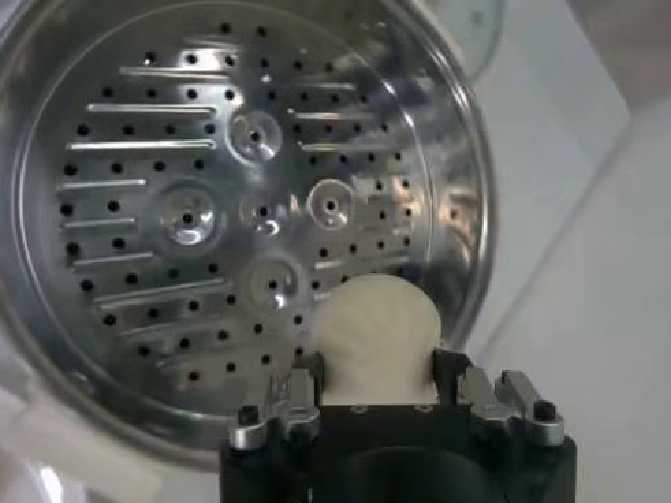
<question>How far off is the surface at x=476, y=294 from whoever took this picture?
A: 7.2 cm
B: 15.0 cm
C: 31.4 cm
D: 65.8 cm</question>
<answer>C</answer>
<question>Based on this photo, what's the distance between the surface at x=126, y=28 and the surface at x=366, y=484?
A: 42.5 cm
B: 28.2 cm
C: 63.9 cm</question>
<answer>B</answer>
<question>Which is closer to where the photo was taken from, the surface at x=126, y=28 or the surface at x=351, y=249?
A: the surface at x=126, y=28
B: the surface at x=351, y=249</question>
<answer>A</answer>
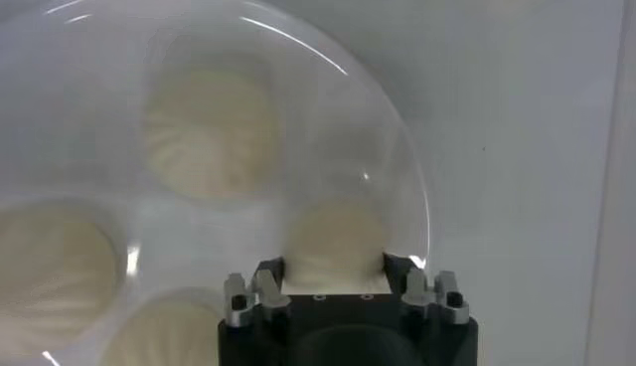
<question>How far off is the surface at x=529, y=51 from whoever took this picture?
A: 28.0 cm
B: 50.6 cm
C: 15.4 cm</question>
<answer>A</answer>
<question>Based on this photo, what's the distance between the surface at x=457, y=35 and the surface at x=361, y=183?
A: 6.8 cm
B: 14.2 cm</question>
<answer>B</answer>
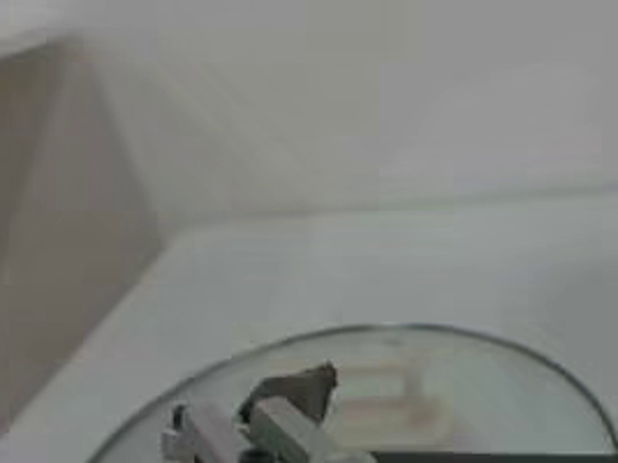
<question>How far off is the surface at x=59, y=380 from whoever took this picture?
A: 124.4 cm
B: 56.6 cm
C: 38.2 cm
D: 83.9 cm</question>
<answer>B</answer>
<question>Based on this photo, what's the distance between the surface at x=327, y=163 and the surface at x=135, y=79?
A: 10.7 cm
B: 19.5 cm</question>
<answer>B</answer>
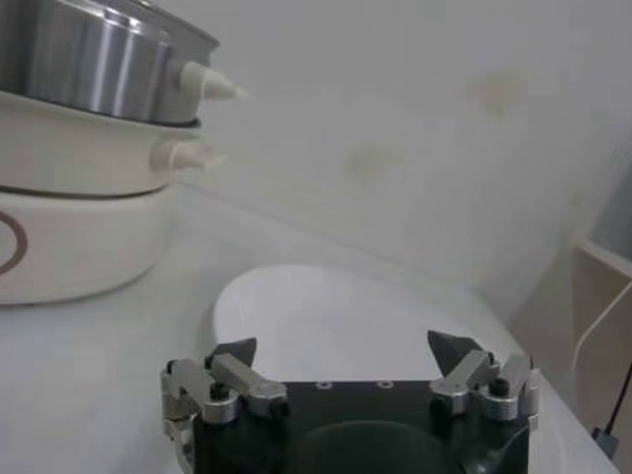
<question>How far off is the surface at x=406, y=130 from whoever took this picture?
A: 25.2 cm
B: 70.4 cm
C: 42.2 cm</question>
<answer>B</answer>
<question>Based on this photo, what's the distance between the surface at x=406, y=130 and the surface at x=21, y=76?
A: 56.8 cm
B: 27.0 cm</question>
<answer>A</answer>
